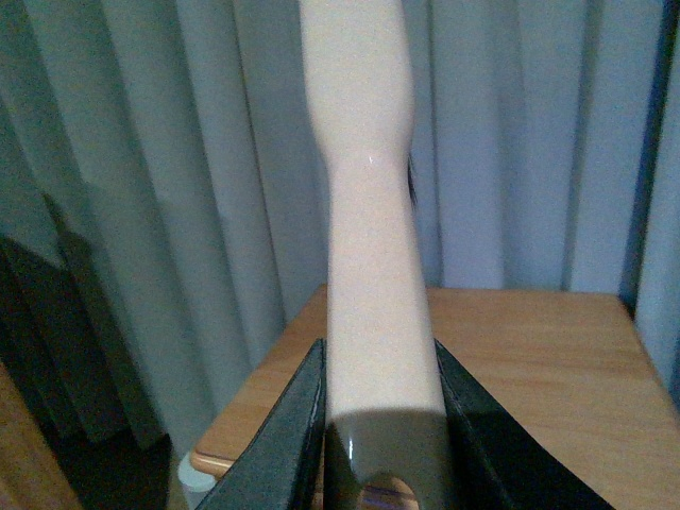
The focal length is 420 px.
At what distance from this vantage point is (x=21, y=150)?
773mm

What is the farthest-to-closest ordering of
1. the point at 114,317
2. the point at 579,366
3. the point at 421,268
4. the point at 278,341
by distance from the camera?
the point at 114,317 > the point at 278,341 > the point at 579,366 > the point at 421,268

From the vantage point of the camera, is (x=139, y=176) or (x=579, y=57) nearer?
(x=579, y=57)

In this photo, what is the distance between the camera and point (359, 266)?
0.302 ft

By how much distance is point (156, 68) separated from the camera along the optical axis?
64.5 centimetres

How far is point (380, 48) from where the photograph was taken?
11.6 cm

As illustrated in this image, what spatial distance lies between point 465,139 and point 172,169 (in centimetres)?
46.8

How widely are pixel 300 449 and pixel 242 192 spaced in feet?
2.204

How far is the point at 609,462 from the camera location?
15.40 inches

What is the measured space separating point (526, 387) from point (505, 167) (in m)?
0.312

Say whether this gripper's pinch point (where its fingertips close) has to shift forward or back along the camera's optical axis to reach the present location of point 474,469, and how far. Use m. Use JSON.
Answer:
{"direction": "back", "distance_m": 0.032}

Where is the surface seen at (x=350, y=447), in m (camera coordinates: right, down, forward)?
(0.002, 0.033, 0.075)

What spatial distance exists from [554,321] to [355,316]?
591 millimetres

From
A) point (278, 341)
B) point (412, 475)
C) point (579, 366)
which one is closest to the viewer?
point (412, 475)

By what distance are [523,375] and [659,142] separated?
1.098 feet

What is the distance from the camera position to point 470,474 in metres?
0.071

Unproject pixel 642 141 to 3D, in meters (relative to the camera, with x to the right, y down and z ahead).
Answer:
(0.382, -0.150, 0.530)

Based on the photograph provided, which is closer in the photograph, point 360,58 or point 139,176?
point 360,58

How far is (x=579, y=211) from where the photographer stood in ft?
1.950

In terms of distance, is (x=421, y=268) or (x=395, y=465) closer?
(x=395, y=465)

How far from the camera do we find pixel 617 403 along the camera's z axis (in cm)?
44.9

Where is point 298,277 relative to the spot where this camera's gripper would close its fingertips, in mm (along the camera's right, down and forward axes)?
(-86, 11, 686)

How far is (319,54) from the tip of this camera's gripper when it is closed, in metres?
0.084

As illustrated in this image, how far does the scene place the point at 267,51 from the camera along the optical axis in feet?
2.065

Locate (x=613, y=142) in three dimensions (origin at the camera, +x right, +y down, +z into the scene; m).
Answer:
(0.354, -0.151, 0.542)

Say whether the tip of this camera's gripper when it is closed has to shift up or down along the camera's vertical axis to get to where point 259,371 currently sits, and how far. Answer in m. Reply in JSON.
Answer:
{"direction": "down", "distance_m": 0.134}

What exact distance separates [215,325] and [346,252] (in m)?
0.770
